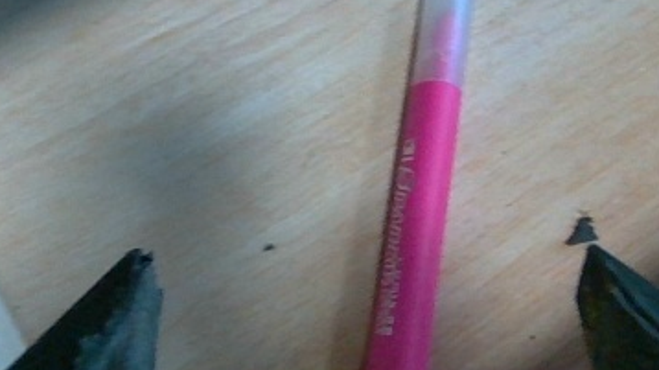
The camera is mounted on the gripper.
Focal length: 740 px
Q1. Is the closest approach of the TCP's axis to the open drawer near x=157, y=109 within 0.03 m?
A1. No.

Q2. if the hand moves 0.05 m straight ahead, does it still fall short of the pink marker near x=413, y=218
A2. Yes.

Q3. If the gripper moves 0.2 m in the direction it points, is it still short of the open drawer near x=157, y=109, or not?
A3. No.

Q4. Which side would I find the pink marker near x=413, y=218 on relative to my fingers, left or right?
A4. Right.

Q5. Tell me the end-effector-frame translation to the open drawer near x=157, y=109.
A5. Left 0.049 m; down 0.038 m; forward 0.120 m.

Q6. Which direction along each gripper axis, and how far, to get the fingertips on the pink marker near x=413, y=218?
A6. Right 0.026 m; down 0.055 m; forward 0.087 m.

